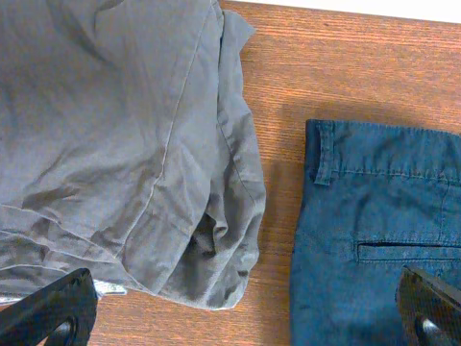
Looking down the gripper's axis, the fingertips are behind the navy shorts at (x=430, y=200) by 5 inches.
Seen from the wrist camera, the navy shorts are offset from the fingertips by 6 inches right.
